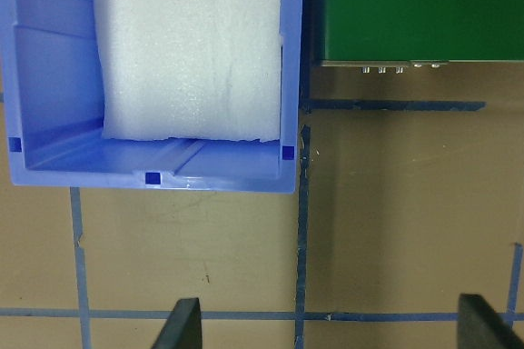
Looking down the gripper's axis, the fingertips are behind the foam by 23.6cm.
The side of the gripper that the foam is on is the left.
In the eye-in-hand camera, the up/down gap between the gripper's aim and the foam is 16.7cm up.
